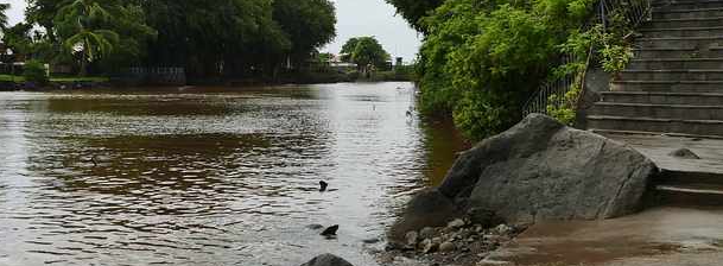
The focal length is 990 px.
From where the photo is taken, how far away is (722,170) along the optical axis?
9751mm

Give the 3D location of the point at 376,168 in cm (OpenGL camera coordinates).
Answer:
(25, -57, -1613)

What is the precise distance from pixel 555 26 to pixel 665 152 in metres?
5.65

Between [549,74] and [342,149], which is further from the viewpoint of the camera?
[342,149]

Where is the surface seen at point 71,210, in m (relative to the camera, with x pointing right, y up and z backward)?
(-3.37, -0.90, -11.25)

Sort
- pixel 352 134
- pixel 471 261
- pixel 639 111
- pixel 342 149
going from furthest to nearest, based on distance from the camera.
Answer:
pixel 352 134 > pixel 342 149 > pixel 639 111 > pixel 471 261

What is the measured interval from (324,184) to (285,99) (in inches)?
1518

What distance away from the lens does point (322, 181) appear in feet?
44.7

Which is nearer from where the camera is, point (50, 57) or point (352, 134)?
point (352, 134)

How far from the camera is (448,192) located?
32.7ft

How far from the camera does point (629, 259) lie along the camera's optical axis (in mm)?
7068

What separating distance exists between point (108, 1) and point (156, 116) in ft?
141

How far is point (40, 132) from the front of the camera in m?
24.0

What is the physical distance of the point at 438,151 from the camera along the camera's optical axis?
746 inches

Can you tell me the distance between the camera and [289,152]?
18961mm

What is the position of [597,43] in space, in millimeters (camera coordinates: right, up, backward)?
(3683, 1399, -15740)

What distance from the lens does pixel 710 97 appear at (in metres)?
14.0

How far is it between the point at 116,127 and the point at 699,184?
1904 centimetres

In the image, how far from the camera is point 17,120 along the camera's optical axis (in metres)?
29.0

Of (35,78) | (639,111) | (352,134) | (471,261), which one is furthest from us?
(35,78)

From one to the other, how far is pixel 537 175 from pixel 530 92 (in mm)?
7288

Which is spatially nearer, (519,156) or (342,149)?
(519,156)

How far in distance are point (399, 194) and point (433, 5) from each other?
18807 millimetres
